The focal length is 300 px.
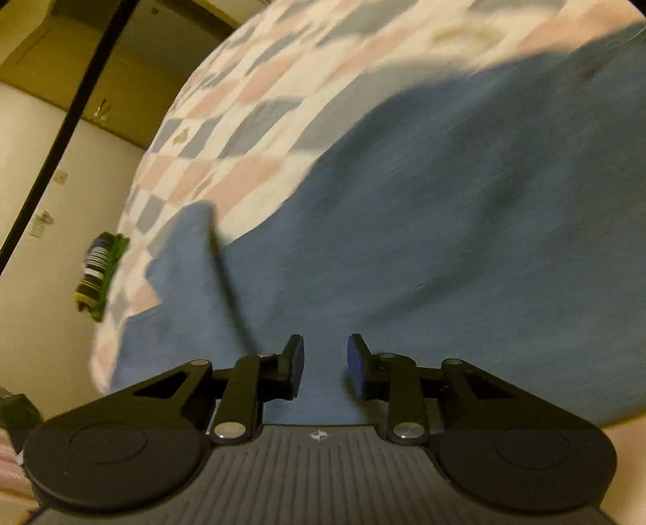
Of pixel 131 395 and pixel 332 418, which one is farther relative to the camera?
pixel 332 418

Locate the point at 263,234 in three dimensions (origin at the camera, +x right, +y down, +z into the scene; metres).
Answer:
(-0.060, -0.045, 0.323)

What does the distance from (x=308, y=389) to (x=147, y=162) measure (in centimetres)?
103.3

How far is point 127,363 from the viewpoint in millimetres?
487

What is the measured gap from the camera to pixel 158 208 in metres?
0.701

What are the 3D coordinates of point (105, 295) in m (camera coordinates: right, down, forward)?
(-0.677, 0.062, 0.793)

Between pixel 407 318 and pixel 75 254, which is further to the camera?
pixel 75 254

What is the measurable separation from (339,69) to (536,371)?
0.438m

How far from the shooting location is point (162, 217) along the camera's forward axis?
655 mm

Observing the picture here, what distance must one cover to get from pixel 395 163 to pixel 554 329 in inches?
6.37

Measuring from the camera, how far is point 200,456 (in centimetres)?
4.9

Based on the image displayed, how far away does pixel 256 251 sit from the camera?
324 mm

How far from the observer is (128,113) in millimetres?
1697

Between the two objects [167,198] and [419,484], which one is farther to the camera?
[167,198]

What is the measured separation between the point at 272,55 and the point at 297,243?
1.860 feet

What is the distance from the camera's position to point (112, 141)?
1.614 metres

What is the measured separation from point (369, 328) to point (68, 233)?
2.003 m

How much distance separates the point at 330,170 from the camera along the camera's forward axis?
0.261 meters

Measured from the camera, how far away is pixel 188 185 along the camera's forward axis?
23.41 inches

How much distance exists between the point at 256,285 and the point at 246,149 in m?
0.274

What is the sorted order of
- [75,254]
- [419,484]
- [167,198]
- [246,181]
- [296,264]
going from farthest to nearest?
[75,254] > [167,198] > [246,181] > [296,264] > [419,484]

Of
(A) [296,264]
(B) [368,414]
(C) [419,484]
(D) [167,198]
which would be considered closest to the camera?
(C) [419,484]

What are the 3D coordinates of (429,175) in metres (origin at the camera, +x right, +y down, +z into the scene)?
(0.080, -0.072, 0.200)
